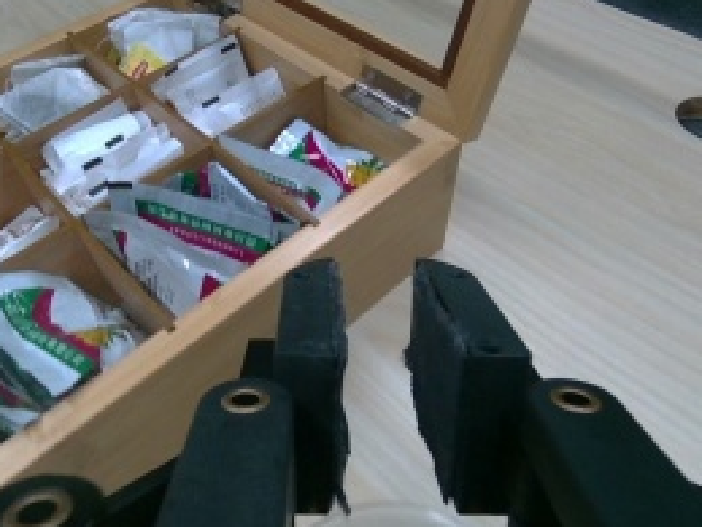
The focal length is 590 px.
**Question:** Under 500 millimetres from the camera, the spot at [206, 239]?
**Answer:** yes

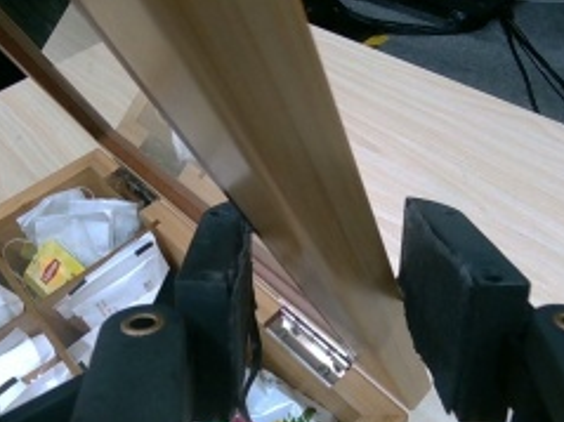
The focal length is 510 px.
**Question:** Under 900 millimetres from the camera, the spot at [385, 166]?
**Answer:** yes

